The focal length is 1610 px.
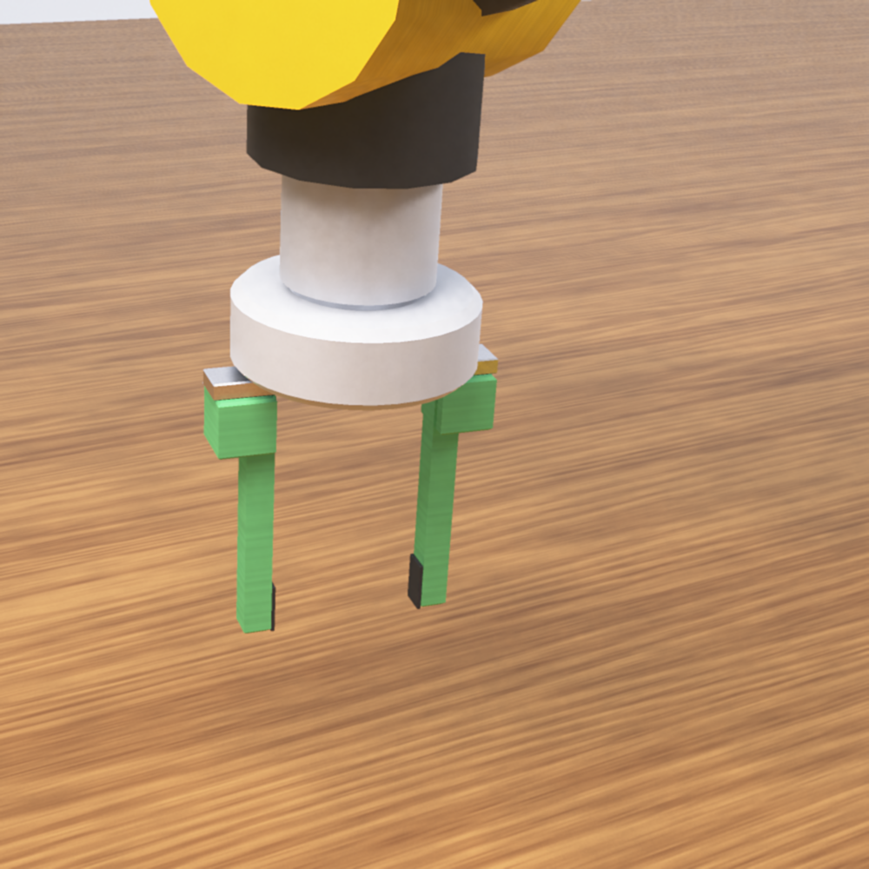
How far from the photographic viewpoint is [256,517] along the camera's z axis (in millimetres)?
553

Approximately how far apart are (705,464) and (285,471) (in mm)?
259

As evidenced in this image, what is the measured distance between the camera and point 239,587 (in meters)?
0.571

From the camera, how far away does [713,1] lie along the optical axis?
17.284 feet

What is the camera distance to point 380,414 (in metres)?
1.092

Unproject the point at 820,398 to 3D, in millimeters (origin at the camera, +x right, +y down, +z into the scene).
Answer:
(270, -25, 1126)

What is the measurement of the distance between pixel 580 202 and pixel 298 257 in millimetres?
1357

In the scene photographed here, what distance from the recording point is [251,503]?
1.804 ft

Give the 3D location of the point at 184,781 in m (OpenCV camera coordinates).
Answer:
(-0.099, 0.138, 0.640)

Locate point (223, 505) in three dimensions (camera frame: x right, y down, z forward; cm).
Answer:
(-12.2, 4.1, 92.9)

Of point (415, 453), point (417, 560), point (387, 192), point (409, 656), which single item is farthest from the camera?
point (415, 453)

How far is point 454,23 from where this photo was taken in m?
0.459

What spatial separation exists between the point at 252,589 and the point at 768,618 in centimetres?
31.8

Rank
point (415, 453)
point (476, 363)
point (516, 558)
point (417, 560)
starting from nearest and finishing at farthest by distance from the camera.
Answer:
point (476, 363) → point (417, 560) → point (516, 558) → point (415, 453)

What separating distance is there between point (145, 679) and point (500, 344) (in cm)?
59.5

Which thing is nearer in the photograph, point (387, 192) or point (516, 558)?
point (387, 192)

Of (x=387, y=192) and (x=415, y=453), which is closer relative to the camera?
(x=387, y=192)

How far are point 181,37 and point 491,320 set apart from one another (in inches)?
34.21

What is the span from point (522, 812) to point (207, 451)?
0.458 m

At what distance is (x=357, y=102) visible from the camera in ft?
1.548

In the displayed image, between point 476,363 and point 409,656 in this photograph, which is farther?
point 409,656

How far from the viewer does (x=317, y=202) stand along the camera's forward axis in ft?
1.641

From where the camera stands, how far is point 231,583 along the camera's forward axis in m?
0.824
